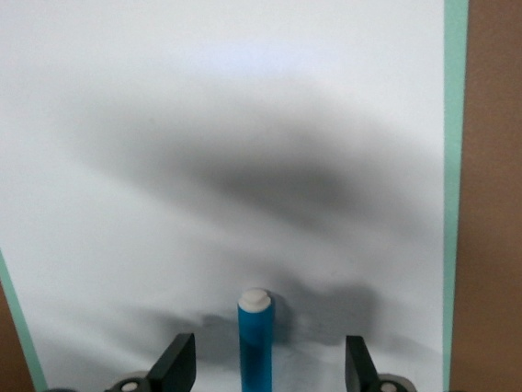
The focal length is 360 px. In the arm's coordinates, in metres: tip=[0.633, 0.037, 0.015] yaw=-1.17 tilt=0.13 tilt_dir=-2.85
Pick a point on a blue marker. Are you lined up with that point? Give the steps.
Blue marker: pixel (255, 368)
Where the gripper would land: (273, 343)
Gap right in the image ≈ -0.010 m
Gap up in the image ≈ -0.012 m
Image right, in the arm's axes = (cos(yaw), sin(yaw)) = (cos(-1.17), sin(-1.17)) = (0.390, -0.921)
Image up, in the arm's axes = (-sin(yaw), cos(yaw)) = (0.921, 0.390)
Move = gap right × image right + gap up × image up = -0.010 × (0.390, -0.921) + (-0.012) × (0.921, 0.390) = (-0.015, 0.005) m
Goal = tip + move = (0.633, 0.037) + (-0.015, 0.005) = (0.618, 0.042) m
Length of the move = √((-0.015)² + 0.005²) = 0.016 m
Lined up (within 0.02 m)? 0.016 < 0.02, so yes
